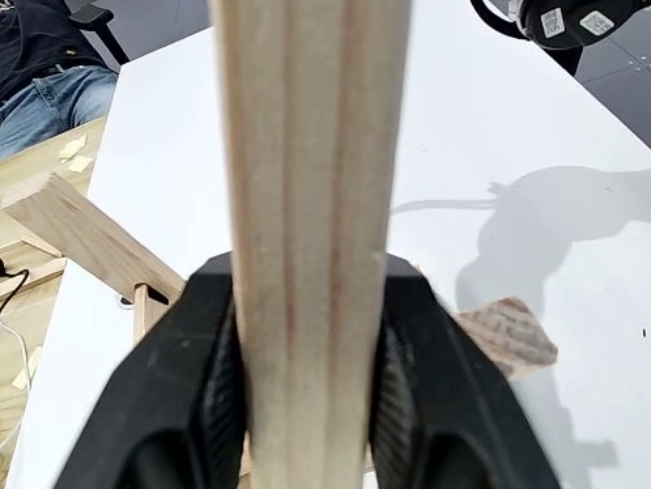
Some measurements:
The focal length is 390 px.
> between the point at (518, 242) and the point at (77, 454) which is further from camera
The point at (518, 242) sits farther back.
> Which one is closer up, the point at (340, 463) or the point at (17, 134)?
The point at (340, 463) is the nearer one.
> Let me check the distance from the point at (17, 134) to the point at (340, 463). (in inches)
They're about 50.0 inches apart.
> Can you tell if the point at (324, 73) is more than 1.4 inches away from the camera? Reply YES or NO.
YES
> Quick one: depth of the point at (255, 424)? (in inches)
Estimated at 2.9 inches.
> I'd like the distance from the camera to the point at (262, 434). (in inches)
2.9 inches from the camera.
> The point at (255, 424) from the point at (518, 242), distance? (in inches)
Approximately 14.4 inches.
